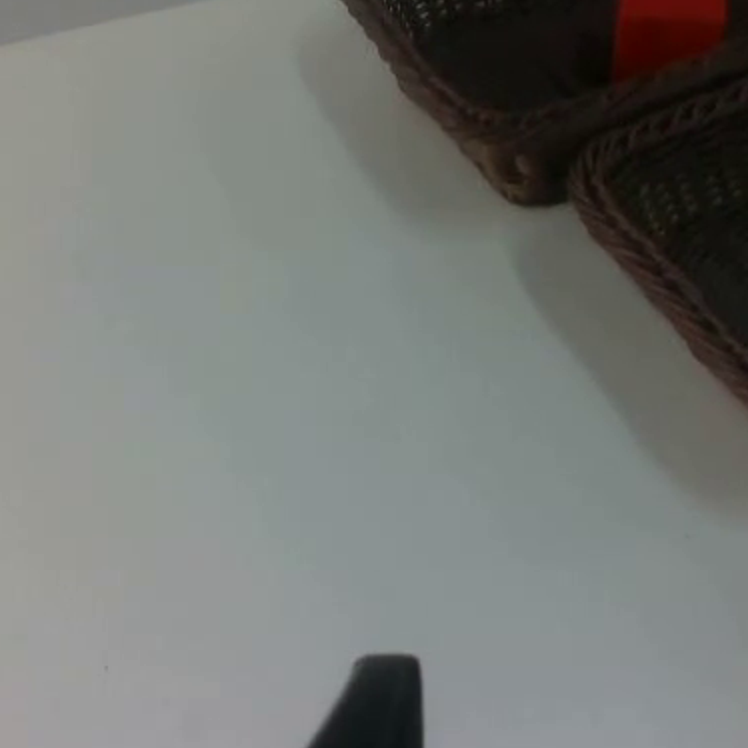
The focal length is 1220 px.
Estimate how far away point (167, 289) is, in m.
0.580
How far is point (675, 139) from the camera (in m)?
0.533
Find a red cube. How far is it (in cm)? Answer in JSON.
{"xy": [673, 9], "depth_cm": 58.0}
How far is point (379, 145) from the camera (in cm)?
63.9
